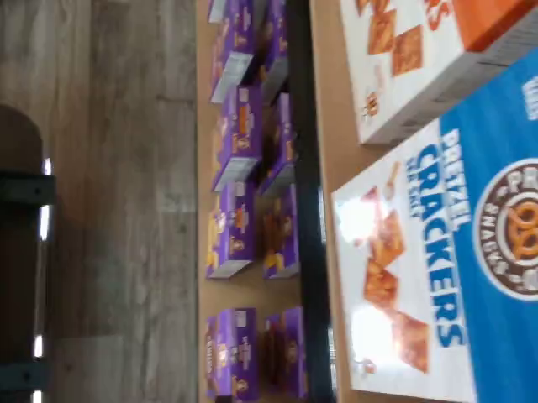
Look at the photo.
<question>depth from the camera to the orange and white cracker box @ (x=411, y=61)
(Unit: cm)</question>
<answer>Estimated at 33.4cm.</answer>
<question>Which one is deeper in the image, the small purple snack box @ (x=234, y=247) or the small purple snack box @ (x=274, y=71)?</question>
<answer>The small purple snack box @ (x=274, y=71), by depth.</answer>
